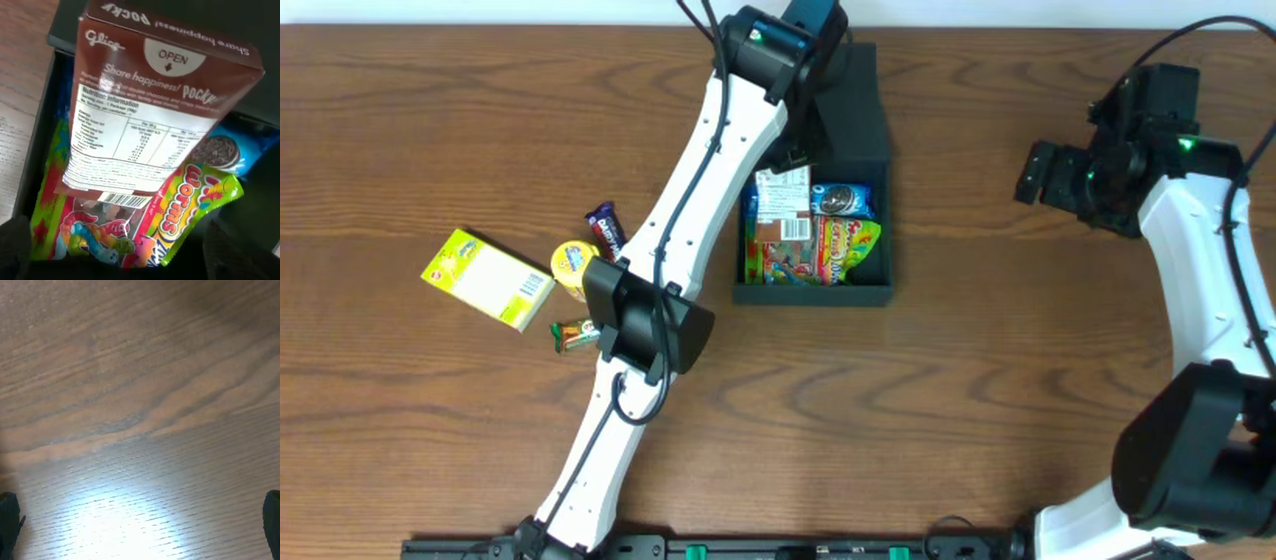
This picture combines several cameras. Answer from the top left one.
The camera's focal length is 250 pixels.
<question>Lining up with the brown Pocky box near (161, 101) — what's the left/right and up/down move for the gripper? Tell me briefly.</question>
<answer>The offset is 2.1 centimeters right and 3.9 centimeters up.</answer>
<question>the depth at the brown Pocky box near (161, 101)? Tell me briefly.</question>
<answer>The depth is 11.0 centimeters.</answer>
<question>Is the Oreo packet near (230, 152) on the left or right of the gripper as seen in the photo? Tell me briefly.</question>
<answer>The Oreo packet near (230, 152)? right.</answer>
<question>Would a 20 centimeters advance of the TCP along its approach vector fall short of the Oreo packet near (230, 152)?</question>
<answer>no</answer>
